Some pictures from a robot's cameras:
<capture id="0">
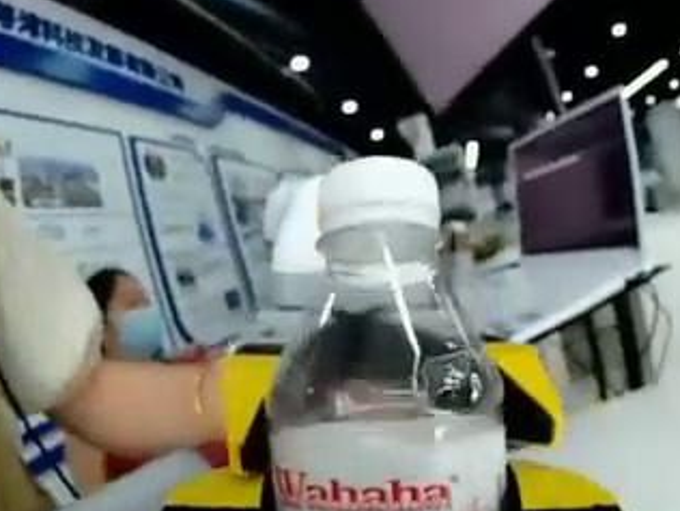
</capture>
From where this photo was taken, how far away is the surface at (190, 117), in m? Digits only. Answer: 2.43
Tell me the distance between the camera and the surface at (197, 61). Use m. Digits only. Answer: 2.65
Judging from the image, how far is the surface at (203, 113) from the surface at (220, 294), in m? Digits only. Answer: 1.11
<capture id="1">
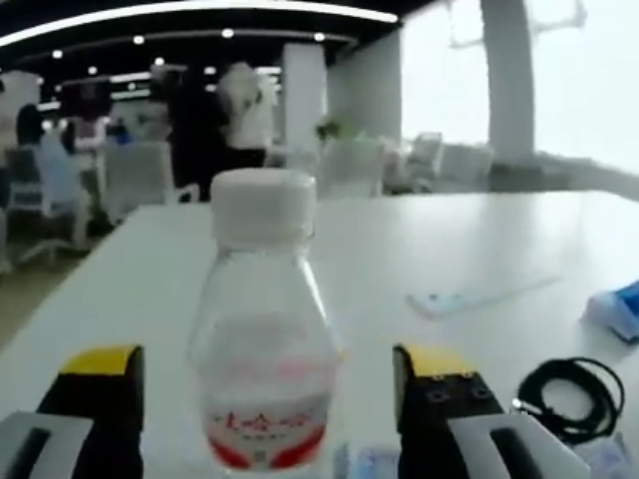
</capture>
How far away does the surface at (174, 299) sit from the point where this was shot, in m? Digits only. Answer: 0.34
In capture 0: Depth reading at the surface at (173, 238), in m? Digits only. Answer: 2.06
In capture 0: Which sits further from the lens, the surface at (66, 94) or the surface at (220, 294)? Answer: surface at (220, 294)
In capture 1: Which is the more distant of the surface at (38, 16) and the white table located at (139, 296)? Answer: surface at (38, 16)
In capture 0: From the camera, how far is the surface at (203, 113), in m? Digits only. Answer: 2.58
